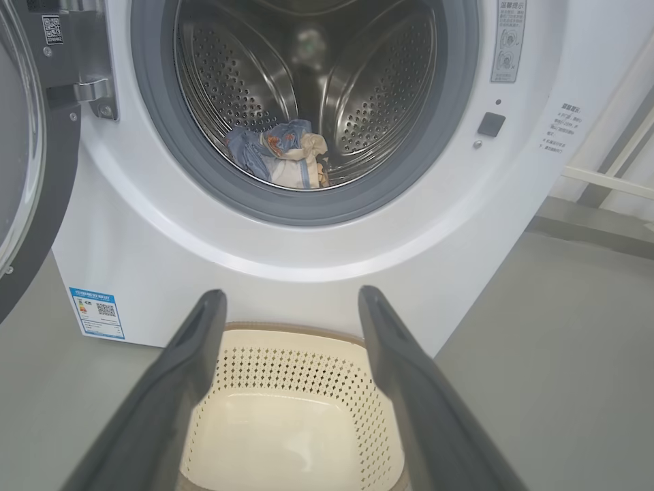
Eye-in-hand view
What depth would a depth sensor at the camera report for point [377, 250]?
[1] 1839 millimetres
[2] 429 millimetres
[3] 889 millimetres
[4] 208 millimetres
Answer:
[2]
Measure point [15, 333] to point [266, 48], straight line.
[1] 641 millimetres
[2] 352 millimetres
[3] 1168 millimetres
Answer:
[1]
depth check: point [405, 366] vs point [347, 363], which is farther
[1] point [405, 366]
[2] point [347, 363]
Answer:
[2]
